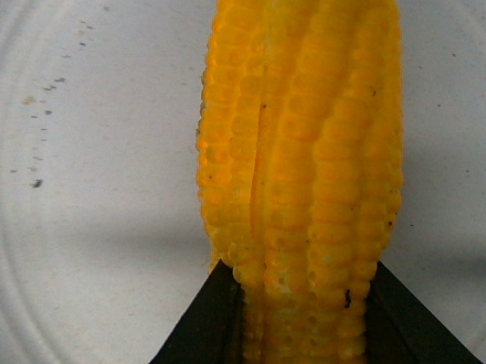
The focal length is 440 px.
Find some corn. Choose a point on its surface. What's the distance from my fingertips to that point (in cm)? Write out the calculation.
Where the fingertips would meet: pixel (282, 255), depth ≈ 10.0 cm
Corn: pixel (299, 139), depth ≈ 7.8 cm
Ahead = object depth - fingertip depth = 7.8 - 10.0 = -2.2 cm
Right of the fingertips ≈ 0.1 cm
Down from the fingertips ≈ -2.5 cm
Distance = √(ahead² + right² + down²) = √((-2.2)² + 0.1² + (-2.5)²) = 3.3 cm
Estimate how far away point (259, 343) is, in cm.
8.1
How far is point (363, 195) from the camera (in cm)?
7.9
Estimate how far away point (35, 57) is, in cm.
13.7
